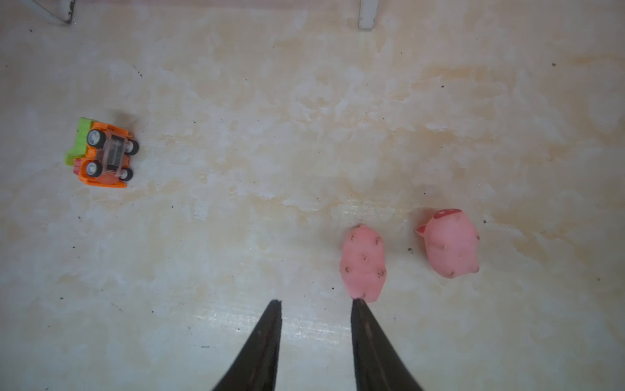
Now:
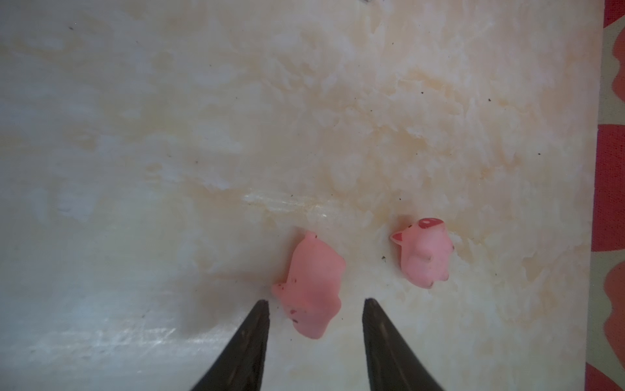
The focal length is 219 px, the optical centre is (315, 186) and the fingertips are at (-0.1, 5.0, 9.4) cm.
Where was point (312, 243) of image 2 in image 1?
[336, 236]
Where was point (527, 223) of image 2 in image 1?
out of view
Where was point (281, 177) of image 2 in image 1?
[308, 185]
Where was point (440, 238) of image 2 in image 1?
[456, 228]
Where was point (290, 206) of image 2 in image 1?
[316, 206]
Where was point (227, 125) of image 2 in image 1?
[270, 155]
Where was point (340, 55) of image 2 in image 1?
[349, 82]
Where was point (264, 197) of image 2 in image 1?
[297, 201]
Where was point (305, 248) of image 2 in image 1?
[331, 240]
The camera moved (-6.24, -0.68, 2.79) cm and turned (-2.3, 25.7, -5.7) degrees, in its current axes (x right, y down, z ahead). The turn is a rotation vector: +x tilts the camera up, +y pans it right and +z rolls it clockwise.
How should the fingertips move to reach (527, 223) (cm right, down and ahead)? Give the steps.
Same point in image 1: out of view, so can't triangulate
Depth ≈ 23.3 cm
Right of the camera ≈ 22.6 cm
Down from the camera ≈ 3.7 cm
Offset = (right, down, depth) - fingertips = (22.6, 3.7, 23.3) - (-0.1, 5.0, 9.4) = (22.7, -1.3, 13.9) cm
Between the fingers? no
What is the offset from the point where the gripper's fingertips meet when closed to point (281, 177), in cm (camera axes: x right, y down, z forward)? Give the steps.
Same point in image 1: (308, 185)
Lens distortion: small
Without the rotation = (308, 185) rotated by (2.3, -25.7, 5.7) degrees = (202, 169)
Disparity in x = 202 - 281 = -79 px
Pixels from centre = 202 - 315 = -113 px
Depth = (focal length · move right - pixels from centre · move ahead) / disparity = (219 · (-6.24) - (-113) · 2.79) / (-79) = (-1366.56 - (-315.27)) / (-79) = -1051.29 / (-79) = 13.3 cm
Right of the camera = (x - centre x) · depth / focal length = (281 - 315) · 13.3 / 219 = -2.1 cm
Down from the camera = (y - centre y) · depth / focal length = (177 - 186) · 13.3 / 219 = -0.5 cm
Offset = (right, down, depth) - fingertips = (-2.1, -0.5, 13.3) - (-0.1, 5.0, 9.4) = (-2.0, -5.5, 3.9) cm
Between the fingers? no
